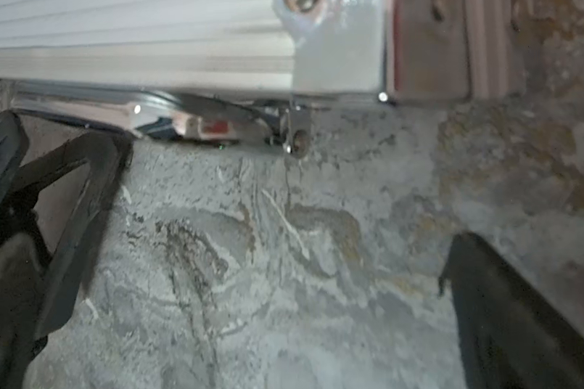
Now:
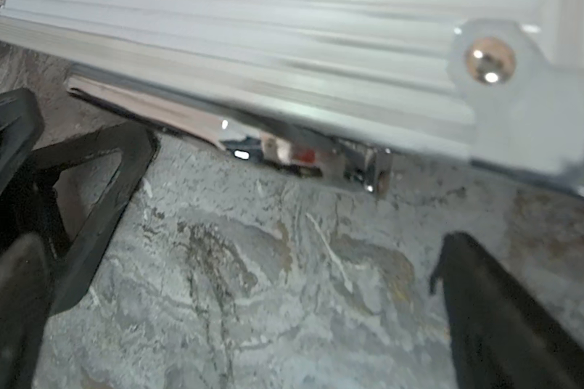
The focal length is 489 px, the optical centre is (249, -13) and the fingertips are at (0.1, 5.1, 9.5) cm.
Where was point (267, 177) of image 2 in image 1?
[225, 162]
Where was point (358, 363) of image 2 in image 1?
[322, 329]
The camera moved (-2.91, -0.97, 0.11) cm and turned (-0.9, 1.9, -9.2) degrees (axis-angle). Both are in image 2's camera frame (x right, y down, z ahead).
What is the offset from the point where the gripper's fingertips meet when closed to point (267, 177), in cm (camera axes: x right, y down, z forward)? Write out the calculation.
Same point in image 1: (225, 162)
Lens distortion: small
Without the rotation = (225, 162) rotated by (0.9, -1.9, 9.2) degrees = (182, 147)
Shift in x = 182 - 267 = -85 px
Pixels from centre = 182 - 249 = -67 px
Depth = (focal length × move right - pixels from centre × move ahead) / shift = (489 × (-2.91) - (-67) × 0.11) / (-85) = (-1422.99 - (-7.37)) / (-85) = -1415.62 / (-85) = 16.7 cm
Right of the camera ≈ 0.6 cm
Down from the camera ≈ 6.0 cm
Offset = (right, down, depth) - fingertips = (0.6, 6.0, 16.7) - (0.1, 5.1, 9.5) = (0.5, 0.9, 7.2) cm
If I closed now, would that point be between the fingertips? no
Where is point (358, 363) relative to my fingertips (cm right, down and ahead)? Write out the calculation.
Same point in image 1: (322, 329)
Lens distortion: small
Without the rotation = (322, 329) rotated by (0.9, -1.9, 9.2) degrees = (251, 323)
Shift in x = 251 - 358 = -107 px
Pixels from centre = 251 - 249 = 2 px
Depth = (focal length × move right - pixels from centre × move ahead) / shift = (489 × (-2.91) - 2 × 0.11) / (-107) = (-1422.99 - 0.22) / (-107) = -1423.21 / (-107) = 13.3 cm
Right of the camera ≈ 3.0 cm
Down from the camera ≈ 9.6 cm
Offset = (right, down, depth) - fingertips = (3.0, 9.6, 13.3) - (0.1, 5.1, 9.5) = (2.9, 4.5, 3.8) cm
If I closed now, would that point be between the fingertips? no
